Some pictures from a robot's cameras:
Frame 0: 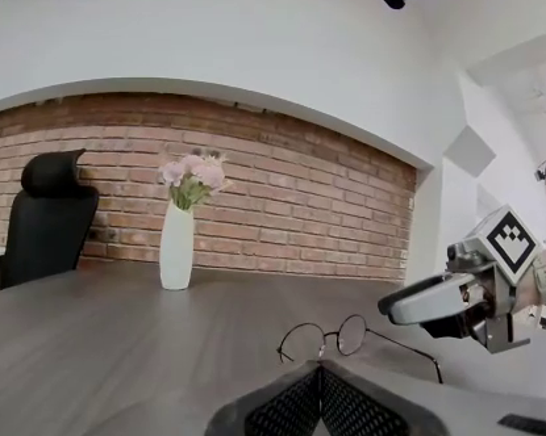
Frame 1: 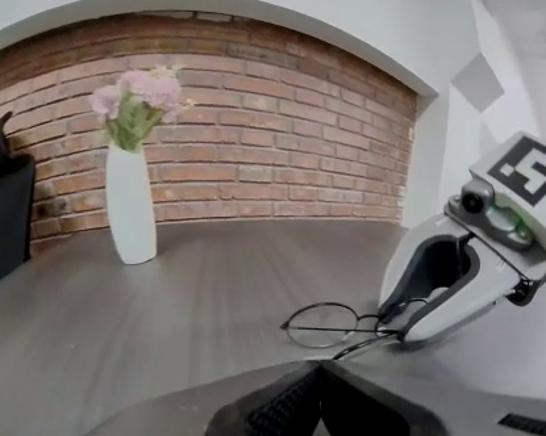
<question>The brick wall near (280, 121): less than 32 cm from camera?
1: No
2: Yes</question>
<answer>1</answer>
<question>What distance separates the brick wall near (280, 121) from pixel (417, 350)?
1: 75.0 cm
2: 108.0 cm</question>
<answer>1</answer>
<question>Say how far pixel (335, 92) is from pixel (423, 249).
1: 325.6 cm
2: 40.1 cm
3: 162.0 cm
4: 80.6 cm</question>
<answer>4</answer>
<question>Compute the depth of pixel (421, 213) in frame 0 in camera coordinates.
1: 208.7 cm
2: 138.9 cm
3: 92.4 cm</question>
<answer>3</answer>
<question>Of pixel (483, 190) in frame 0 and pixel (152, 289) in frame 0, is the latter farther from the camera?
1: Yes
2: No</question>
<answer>2</answer>
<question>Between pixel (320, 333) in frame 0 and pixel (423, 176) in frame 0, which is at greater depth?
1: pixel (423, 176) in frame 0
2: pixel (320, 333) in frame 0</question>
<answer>1</answer>
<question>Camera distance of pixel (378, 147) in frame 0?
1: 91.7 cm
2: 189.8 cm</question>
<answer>1</answer>
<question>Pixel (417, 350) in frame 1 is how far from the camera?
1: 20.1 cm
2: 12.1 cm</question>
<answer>2</answer>
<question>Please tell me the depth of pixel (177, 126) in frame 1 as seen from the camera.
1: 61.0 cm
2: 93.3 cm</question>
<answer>1</answer>
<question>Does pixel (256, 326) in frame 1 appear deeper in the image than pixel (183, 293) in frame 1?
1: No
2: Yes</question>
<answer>1</answer>
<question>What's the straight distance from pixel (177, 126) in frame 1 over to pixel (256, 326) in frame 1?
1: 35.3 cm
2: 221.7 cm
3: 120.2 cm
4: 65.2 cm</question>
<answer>4</answer>
